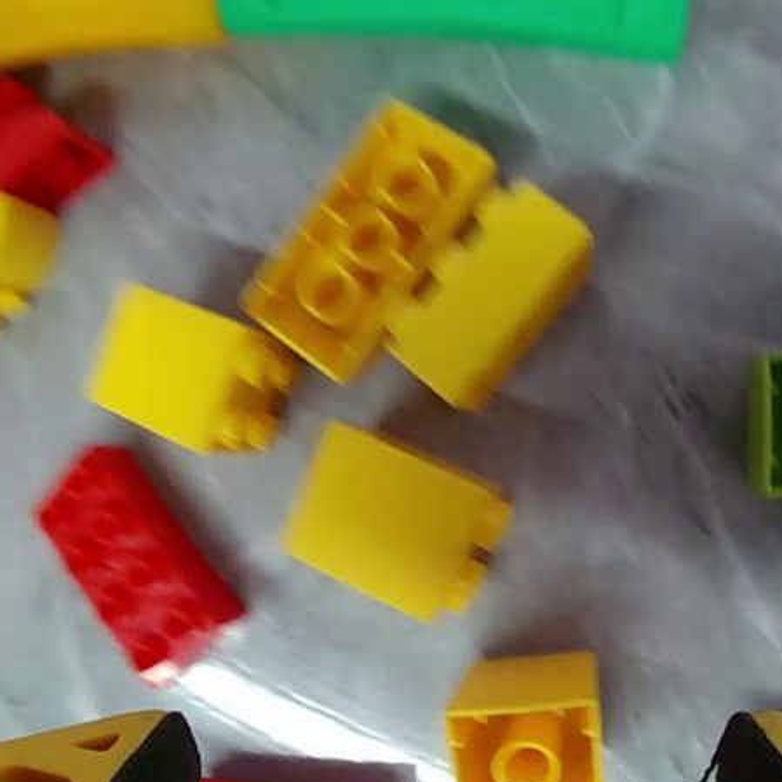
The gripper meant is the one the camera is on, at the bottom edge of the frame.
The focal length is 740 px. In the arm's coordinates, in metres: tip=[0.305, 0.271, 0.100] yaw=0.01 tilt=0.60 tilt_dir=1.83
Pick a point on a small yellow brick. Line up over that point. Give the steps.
Small yellow brick: pixel (528, 763)
Going straight down, the gripper lands at: (522, 624)
Offset right in the picture: about 0.005 m
Offset up in the picture: about -0.024 m
Picture right, in the arm's axes = (cos(yaw), sin(yaw)) = (cos(0.01), sin(0.01)) = (1.000, 0.010)
Picture up, in the arm's axes = (-sin(yaw), cos(yaw)) = (-0.010, 1.000)
Move = offset right * picture right + offset up * picture up = 0.005 * (1.000, 0.010) + (-0.024) * (-0.010, 1.000) = (0.005, -0.024) m
Target = tip + move = (0.305, 0.271) + (0.005, -0.024) = (0.310, 0.247) m
Distance to move = sqrt(0.005^2 + (-0.024)^2) = 0.025 m
Lined up before moving (within 0.02 m)? 0.025 >= 0.02, so no
